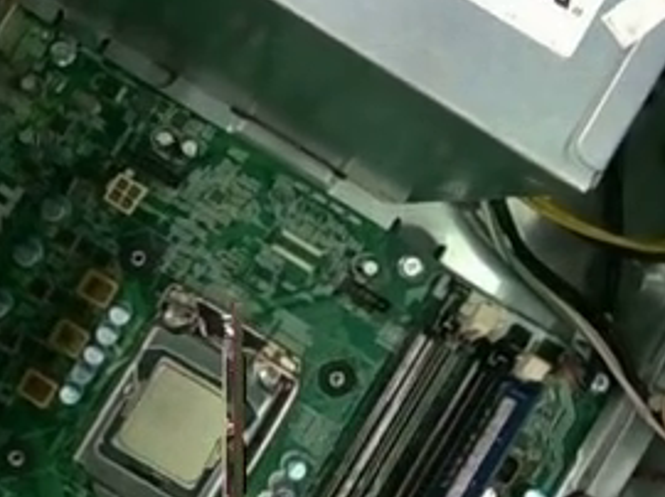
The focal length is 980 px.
From where this photo was taken, how far away is the spot at pixel (309, 449)? Reply in plain English.
=> Roughly 322 mm.
What's the camera depth reading for the spot at pixel (471, 207)? Reply in plain English.
=> I'd say 339 mm.
Determine the distance from the spot at pixel (471, 207) to the spot at pixel (346, 47). Reply in plain English.
=> 169 mm
